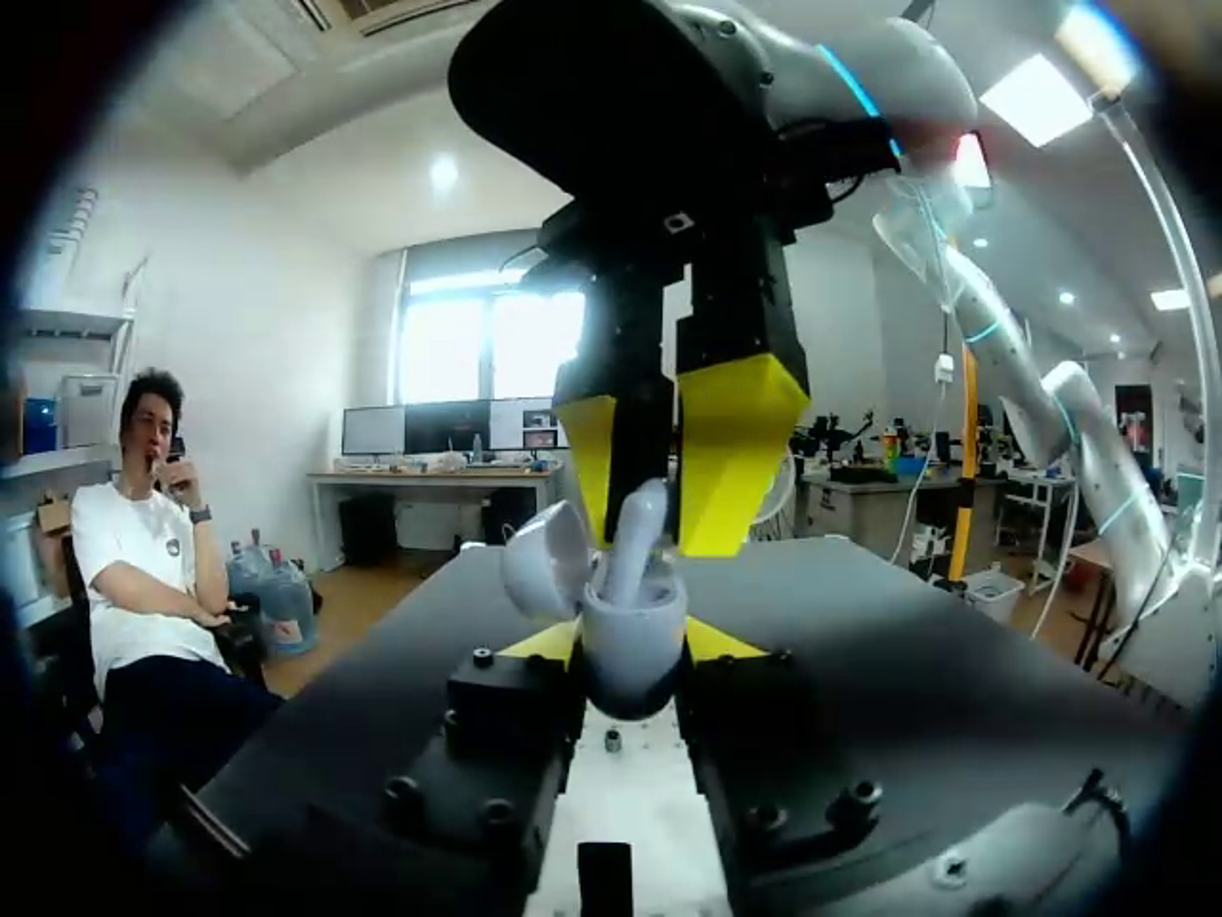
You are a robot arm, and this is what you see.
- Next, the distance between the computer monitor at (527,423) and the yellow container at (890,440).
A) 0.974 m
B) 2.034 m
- B) 2.034 m
